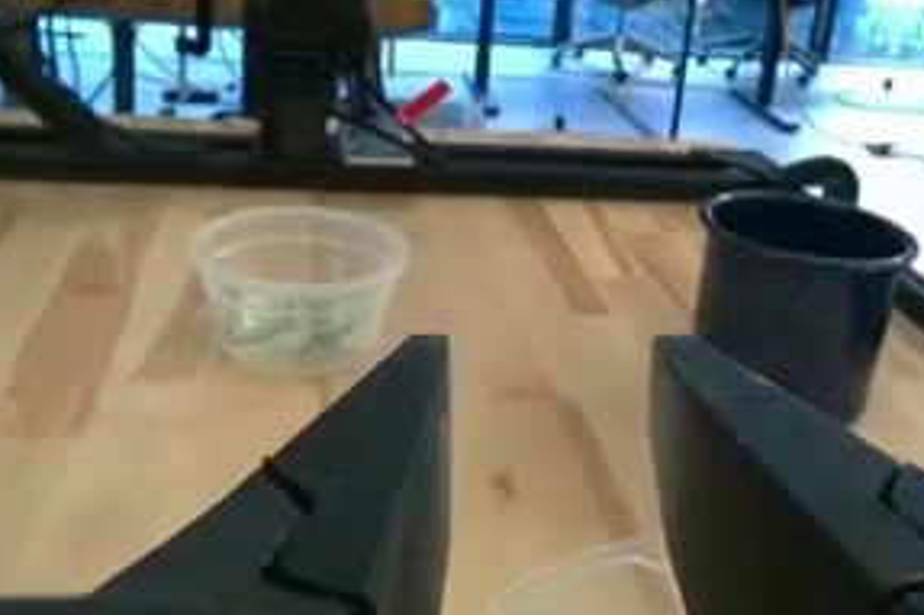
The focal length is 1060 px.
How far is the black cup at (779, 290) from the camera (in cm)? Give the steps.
Physical size ≈ 8.4 cm
Edge pixels: (707, 266), (886, 328)
Size in pixels = sqrt((886 - 707)^2 + (328 - 266)^2) = 189 px
Depth = focal length * physical size / size in pixels = 1060 * 8.4 / 189 = 47.1 cm
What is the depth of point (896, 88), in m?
4.63
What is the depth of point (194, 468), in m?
0.42
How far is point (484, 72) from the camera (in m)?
4.11
